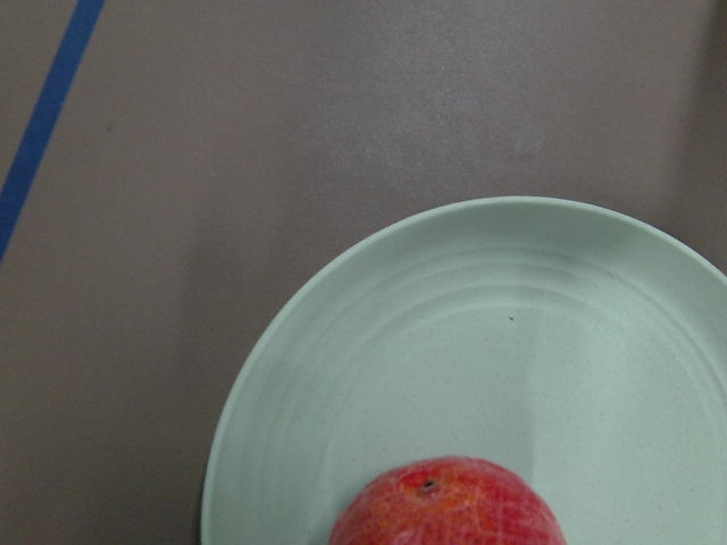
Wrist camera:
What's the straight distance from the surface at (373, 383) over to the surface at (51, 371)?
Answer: Just about 12.5 centimeters.
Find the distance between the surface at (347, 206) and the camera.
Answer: I'd estimate 21.8 centimeters.
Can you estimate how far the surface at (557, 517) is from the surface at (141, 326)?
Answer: Somewhere around 18.2 centimeters.
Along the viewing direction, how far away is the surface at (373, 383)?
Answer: That's 20.4 centimeters.
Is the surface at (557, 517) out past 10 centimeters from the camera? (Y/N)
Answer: Y
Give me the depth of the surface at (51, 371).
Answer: About 20.3 centimeters.
